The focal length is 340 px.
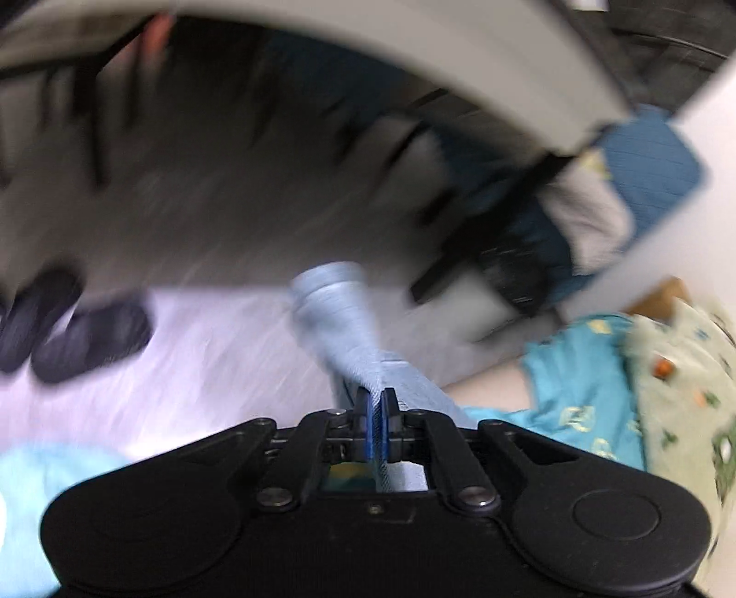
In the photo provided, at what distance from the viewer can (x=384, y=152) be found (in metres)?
1.187

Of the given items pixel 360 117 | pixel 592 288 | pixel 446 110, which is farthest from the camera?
pixel 592 288

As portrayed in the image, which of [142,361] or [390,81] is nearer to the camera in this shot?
[142,361]

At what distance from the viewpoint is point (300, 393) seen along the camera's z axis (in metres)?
0.618

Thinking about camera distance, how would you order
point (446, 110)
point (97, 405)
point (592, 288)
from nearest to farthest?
point (97, 405) → point (446, 110) → point (592, 288)

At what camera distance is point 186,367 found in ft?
1.718

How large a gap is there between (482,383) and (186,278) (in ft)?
1.850

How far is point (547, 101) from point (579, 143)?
0.147 metres

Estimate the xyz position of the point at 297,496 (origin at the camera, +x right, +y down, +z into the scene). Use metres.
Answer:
(-0.016, 0.036, 0.060)

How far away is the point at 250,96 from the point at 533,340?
131.8 cm

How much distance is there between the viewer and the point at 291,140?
3.149ft

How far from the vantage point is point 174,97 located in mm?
802

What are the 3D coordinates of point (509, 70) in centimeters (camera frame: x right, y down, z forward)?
(15.3, -28.0, 29.7)

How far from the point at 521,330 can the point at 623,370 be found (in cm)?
56.2

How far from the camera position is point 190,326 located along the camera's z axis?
561 mm

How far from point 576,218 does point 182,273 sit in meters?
0.858

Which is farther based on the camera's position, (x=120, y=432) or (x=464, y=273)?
(x=464, y=273)

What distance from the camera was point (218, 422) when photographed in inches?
20.17

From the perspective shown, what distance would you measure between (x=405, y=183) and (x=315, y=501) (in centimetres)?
120.2

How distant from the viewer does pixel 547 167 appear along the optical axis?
0.523 metres

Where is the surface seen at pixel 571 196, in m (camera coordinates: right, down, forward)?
(0.450, -0.271, 0.665)

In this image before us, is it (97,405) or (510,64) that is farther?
(97,405)

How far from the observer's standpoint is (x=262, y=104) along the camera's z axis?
2.949ft
